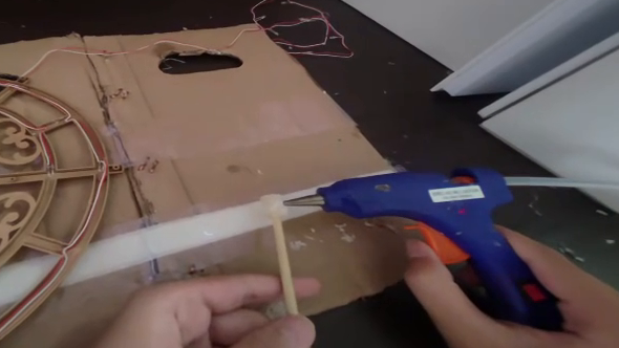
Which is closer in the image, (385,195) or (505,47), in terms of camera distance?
(385,195)

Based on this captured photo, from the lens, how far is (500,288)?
244mm

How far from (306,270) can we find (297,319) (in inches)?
2.40

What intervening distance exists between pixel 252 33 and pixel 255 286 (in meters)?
0.33

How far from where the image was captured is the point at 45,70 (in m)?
0.22

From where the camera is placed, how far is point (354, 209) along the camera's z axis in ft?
0.73

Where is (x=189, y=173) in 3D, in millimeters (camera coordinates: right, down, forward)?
(-83, 2, 232)

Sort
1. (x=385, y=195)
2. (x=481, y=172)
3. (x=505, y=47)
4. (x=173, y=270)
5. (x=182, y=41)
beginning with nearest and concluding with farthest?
(x=173, y=270)
(x=385, y=195)
(x=481, y=172)
(x=182, y=41)
(x=505, y=47)

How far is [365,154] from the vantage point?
0.31 m

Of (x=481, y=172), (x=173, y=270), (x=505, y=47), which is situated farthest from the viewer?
(x=505, y=47)

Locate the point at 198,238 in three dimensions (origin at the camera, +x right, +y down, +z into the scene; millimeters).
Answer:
(-67, 53, 211)

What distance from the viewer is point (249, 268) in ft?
0.72

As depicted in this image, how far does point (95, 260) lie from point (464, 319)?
0.630 feet

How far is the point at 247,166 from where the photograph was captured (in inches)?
10.09

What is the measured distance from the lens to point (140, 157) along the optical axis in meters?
0.22

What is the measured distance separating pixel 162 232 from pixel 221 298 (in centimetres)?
6.2

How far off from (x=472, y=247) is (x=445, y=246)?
1.2cm

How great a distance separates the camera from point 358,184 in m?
0.23

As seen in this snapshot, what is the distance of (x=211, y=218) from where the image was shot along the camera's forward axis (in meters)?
0.22

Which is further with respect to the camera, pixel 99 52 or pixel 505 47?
pixel 505 47

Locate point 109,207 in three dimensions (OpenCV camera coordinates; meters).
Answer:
(-0.124, 0.032, 0.199)

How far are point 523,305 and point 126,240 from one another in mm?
213
